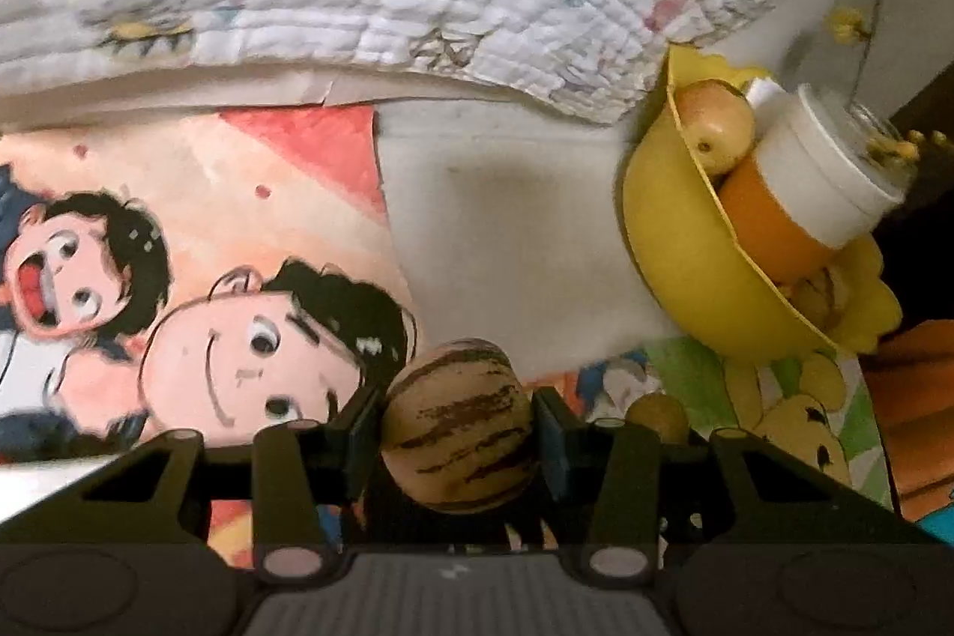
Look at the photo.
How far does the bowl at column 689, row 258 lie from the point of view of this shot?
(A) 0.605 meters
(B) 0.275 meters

(B)

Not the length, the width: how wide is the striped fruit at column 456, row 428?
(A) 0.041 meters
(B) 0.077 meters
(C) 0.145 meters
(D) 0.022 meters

(A)

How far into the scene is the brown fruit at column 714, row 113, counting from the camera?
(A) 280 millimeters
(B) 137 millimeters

(A)

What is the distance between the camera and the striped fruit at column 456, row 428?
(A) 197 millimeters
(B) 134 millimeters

(B)

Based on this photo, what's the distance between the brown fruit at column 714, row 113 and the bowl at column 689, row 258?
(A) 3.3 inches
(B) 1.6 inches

(A)

